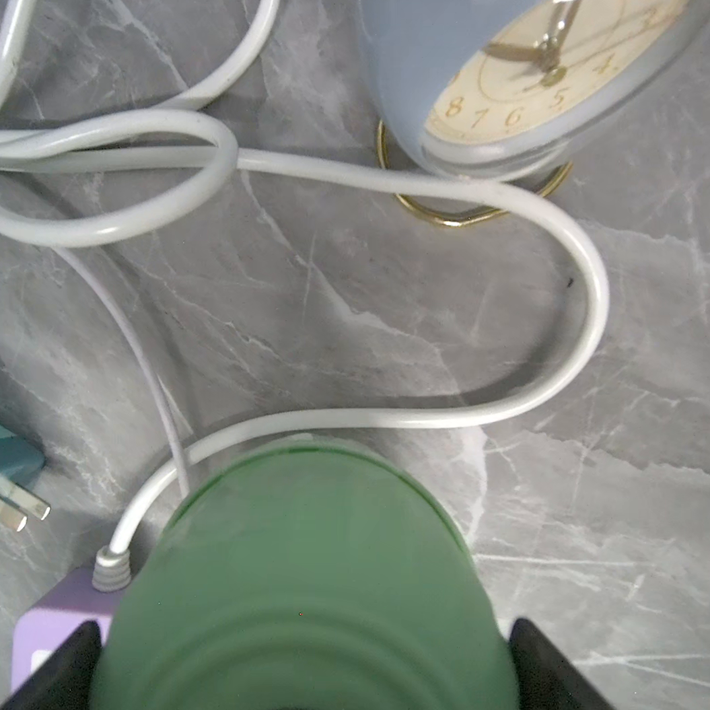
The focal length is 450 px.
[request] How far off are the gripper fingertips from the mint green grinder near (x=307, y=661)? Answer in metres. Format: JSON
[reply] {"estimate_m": 0.034}
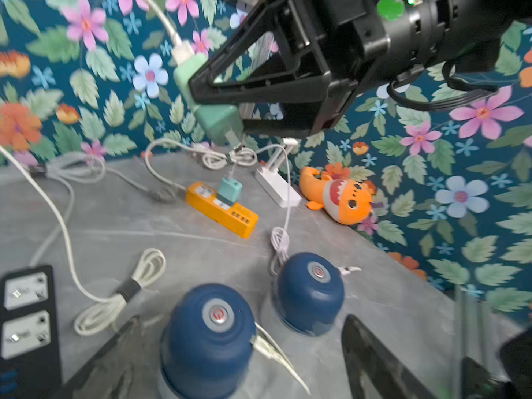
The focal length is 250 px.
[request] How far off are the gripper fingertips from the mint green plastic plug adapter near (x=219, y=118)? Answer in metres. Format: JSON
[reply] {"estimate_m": 0.108}
